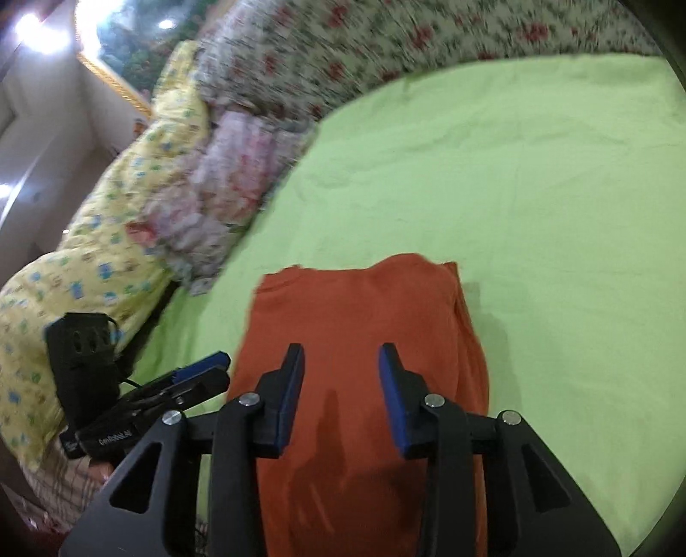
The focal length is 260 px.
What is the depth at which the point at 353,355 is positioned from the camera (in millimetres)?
172

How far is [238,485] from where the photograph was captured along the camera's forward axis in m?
0.04

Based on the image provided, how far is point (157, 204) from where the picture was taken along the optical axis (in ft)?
1.38

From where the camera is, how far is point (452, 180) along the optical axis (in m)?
0.22

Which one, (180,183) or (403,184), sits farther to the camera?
(180,183)

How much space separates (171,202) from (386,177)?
16.29 inches

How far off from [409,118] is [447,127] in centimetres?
6.8

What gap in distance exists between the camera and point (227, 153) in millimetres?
433

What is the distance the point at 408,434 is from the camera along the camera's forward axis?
0.07 m

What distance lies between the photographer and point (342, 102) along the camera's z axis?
0.40m

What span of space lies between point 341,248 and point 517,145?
0.21 metres

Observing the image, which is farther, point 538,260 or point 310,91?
point 310,91

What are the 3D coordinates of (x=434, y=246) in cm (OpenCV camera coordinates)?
(7.6, -3.2, 20.8)

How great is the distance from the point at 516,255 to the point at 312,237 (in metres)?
0.24

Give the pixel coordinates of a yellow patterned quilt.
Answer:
[99,266]

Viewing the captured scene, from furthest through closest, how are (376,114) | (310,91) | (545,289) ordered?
(310,91), (376,114), (545,289)

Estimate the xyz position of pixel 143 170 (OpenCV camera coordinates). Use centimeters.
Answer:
(-43.2, -25.0, 41.7)

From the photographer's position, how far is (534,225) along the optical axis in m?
0.15
